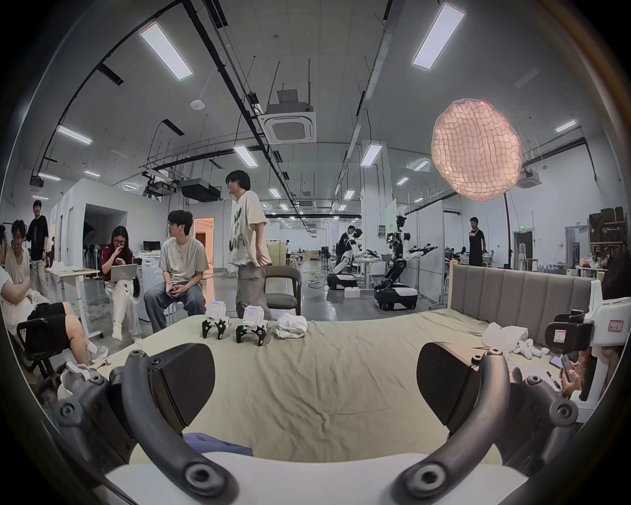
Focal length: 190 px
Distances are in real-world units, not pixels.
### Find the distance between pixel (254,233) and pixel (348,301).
2.5 m or so.

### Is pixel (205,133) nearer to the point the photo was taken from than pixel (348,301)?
No.

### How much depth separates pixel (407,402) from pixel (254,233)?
That's about 1.0 m.

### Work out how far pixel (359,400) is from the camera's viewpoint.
About 0.4 m from the camera.

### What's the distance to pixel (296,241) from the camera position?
7.8 m.

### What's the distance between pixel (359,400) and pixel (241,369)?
Best guess: 0.5 m.

